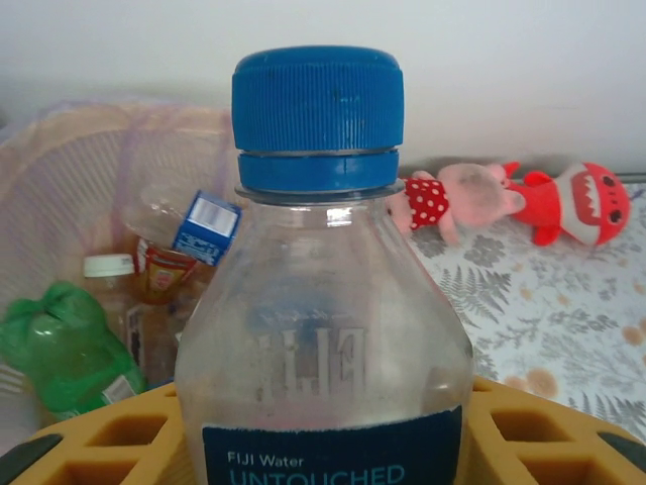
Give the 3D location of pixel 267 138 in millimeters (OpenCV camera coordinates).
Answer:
(-8, -17, 65)

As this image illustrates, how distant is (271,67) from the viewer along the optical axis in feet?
0.20

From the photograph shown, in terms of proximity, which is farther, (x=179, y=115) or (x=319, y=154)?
(x=179, y=115)

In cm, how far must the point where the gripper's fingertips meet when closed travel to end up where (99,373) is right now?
24.2

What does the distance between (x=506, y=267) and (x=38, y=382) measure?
59.5cm

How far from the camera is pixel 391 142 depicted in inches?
2.74

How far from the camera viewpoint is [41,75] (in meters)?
0.48

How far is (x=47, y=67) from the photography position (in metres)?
0.47

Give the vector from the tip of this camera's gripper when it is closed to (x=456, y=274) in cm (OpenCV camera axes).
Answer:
(20.6, 1.3, 50.4)

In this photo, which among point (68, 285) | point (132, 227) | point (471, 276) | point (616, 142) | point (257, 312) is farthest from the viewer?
point (616, 142)

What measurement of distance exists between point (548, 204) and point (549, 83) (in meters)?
0.18

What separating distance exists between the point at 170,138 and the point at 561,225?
587 millimetres

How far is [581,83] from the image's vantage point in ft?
1.88

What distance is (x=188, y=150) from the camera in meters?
0.32

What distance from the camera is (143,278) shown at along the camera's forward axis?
0.37 meters

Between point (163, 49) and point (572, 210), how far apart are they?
2.010ft

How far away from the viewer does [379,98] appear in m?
0.07

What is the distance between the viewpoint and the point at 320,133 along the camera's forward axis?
0.206ft

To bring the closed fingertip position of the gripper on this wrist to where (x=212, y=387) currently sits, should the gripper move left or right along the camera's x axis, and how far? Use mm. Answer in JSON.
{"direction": "left", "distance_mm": 18}

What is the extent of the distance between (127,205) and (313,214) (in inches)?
12.12

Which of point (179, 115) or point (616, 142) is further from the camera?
point (616, 142)

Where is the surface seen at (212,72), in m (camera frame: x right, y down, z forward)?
(-0.134, -0.216, 0.500)

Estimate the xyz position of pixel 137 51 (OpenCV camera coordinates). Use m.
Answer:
(-0.215, -0.227, 0.467)

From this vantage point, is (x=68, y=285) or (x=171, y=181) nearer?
(x=68, y=285)

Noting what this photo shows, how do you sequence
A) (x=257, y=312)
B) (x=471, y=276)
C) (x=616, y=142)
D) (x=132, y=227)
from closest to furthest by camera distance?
(x=257, y=312)
(x=132, y=227)
(x=471, y=276)
(x=616, y=142)

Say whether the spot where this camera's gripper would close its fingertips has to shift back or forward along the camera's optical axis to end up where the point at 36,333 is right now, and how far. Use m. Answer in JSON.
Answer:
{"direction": "forward", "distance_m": 0.154}

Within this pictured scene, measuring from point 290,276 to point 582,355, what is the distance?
63.1 centimetres
